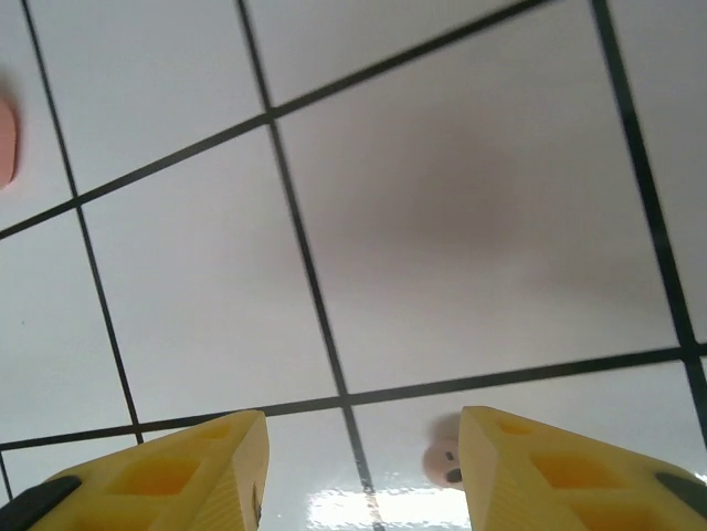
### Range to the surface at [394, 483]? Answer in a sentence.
Relative to the camera, the surface at [394, 483] sits at a depth of 14.5 cm.

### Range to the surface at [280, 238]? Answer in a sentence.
Relative to the camera, the surface at [280, 238] sits at a depth of 15.1 cm.

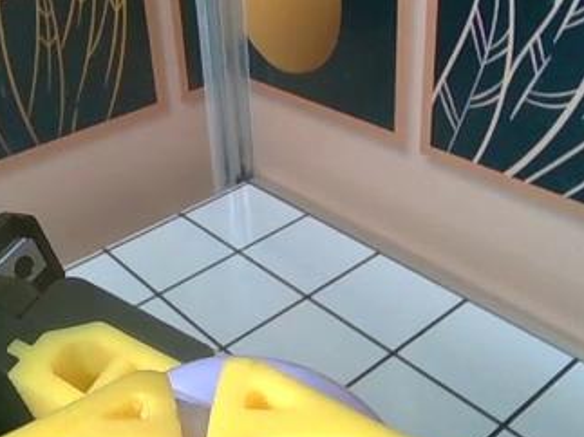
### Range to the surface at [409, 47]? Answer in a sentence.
Relative to the camera, the surface at [409, 47] sits at a depth of 65.2 cm.

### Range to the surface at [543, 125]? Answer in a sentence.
Relative to the camera, the surface at [543, 125] sits at a depth of 59.1 cm.

